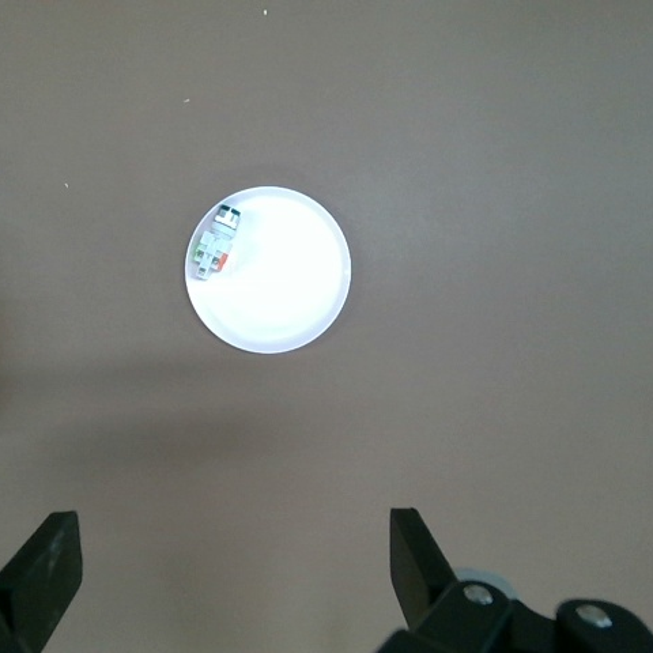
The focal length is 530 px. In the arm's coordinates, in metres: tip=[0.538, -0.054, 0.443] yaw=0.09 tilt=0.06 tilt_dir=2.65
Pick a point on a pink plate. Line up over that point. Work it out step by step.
Pink plate: pixel (286, 293)
Where the gripper would land: (277, 350)
Error right in the picture ≈ 0.010 m
Error up in the picture ≈ 0.064 m
Picture right, in the arm's axes = (cos(yaw), sin(yaw)) = (cos(0.09), sin(0.09)) = (0.996, 0.090)
Picture up, in the arm's axes = (-sin(yaw), cos(yaw)) = (-0.090, 0.996)
Move = error right · picture right + error up · picture up = 0.010 · (0.996, 0.090) + 0.064 · (-0.090, 0.996) = (0.004, 0.065) m
Goal = tip + move = (0.538, -0.054) + (0.004, 0.065) = (0.542, 0.011) m
Distance to move = √(0.004² + 0.065²) = 0.065 m
Lined up to begin with (within 0.02 m)? 0.065 ≥ 0.02, so no
